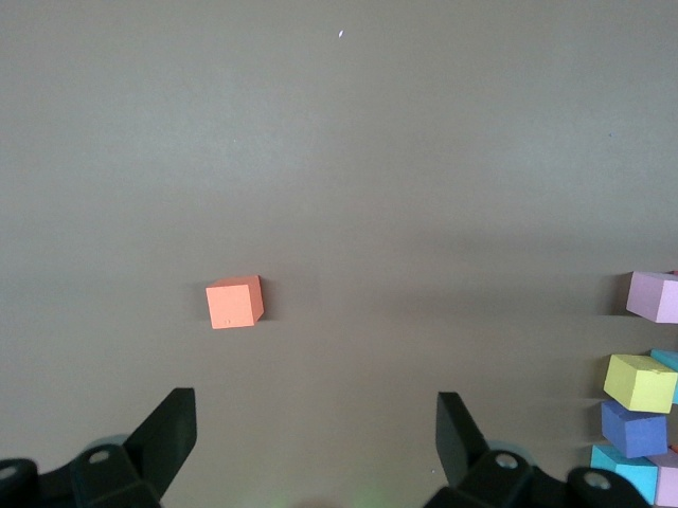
Operator: Grasp planning: width of the orange block seen at (234, 298)? A rough figure will do. Tell me briefly.
Robot: Looks like 3 in.
Operator: Depth to the pink block seen at (653, 293), please. A rough figure will do. Answer in a sentence.
Robot: The pink block seen at (653, 293) sits about 22 in away.
Operator: What's the distance from my viewpoint to the orange block seen at (234, 298)? A rough figure will do. Tell me briefly.
Robot: 22 in or so.
Operator: How far is the purple block seen at (637, 433) from me, looking through this camera? A rough figure will do. Tell me briefly.
Robot: Estimated at 24 in.
